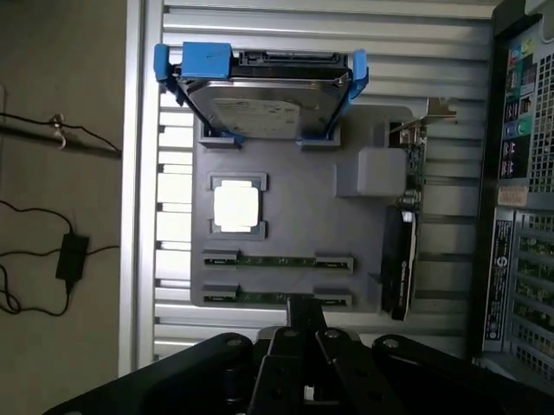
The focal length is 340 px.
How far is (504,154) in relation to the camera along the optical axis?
318 millimetres

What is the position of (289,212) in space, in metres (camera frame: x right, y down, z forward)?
(0.013, 0.001, 0.339)

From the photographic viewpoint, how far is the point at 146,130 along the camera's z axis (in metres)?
0.347

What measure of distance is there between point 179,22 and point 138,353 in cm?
34.6

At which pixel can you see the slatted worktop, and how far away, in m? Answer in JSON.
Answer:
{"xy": [459, 76], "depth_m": 0.337}

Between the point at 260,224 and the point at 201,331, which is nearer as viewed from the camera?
the point at 260,224

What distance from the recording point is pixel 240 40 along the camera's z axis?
342 millimetres

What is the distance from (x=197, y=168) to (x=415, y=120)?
204mm

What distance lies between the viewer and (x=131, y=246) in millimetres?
350

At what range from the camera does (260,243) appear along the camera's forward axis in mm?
340

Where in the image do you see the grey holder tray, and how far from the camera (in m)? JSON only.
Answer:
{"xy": [294, 207], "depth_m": 0.338}

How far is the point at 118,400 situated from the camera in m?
0.075

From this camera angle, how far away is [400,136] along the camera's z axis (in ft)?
0.930

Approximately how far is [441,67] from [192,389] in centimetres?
36.5

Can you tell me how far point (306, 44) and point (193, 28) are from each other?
11.7 cm

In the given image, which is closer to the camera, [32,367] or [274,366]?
[274,366]

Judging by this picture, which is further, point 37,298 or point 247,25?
point 37,298

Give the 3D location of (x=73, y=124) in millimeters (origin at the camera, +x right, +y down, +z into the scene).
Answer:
(-728, -314, 1210)

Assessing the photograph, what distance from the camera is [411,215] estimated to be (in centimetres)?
26.7
